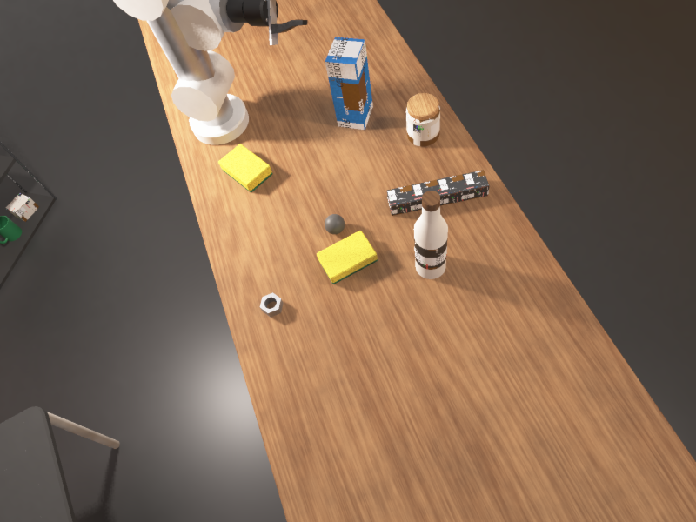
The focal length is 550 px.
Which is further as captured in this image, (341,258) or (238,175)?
(238,175)

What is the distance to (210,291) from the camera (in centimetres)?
221.3

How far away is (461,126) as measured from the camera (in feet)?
4.138

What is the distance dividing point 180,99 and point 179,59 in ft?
0.345

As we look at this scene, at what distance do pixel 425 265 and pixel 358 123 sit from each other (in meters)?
0.423

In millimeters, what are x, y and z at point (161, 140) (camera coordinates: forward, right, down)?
(2656, -899, -580)

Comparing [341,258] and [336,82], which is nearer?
[341,258]

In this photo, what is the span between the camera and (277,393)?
1.010 m

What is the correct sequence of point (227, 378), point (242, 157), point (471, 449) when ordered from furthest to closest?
point (227, 378) → point (242, 157) → point (471, 449)

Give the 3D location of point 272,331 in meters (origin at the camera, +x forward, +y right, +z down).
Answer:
(1.072, -0.146, 0.138)

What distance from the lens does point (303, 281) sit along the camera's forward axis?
3.666ft

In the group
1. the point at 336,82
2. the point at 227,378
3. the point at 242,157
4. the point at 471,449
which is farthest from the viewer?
the point at 227,378

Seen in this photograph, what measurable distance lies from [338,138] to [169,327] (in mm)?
1228

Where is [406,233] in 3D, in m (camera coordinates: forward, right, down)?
(1.141, 0.122, -0.057)

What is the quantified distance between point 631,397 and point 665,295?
123.0cm

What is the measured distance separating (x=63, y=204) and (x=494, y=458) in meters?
2.323

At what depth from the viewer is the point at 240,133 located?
1.329 m

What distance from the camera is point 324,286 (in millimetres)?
1106

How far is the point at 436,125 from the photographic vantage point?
1198mm

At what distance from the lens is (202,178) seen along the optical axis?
4.213 ft

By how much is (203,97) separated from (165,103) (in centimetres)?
27.6

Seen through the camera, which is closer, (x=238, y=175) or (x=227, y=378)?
(x=238, y=175)

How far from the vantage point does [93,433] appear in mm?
1801
